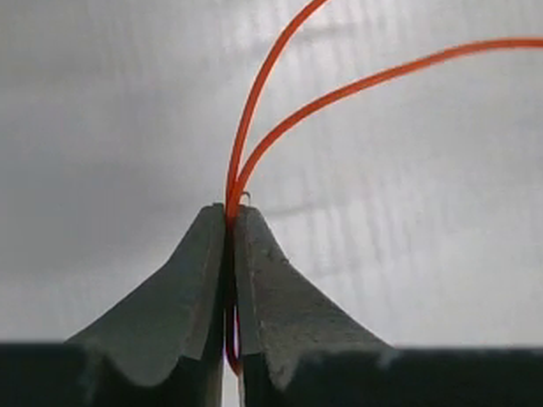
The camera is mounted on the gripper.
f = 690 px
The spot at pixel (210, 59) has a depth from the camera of 183 mm.
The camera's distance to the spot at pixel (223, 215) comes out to 138 mm.
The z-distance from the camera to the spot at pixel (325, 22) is 186 mm.
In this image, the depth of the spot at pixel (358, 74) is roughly 192 mm.
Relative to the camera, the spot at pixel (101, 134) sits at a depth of 182 mm.
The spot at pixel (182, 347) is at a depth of 77 mm.
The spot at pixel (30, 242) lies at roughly 186 mm from the camera.
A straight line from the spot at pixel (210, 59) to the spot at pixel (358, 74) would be 42 mm long.
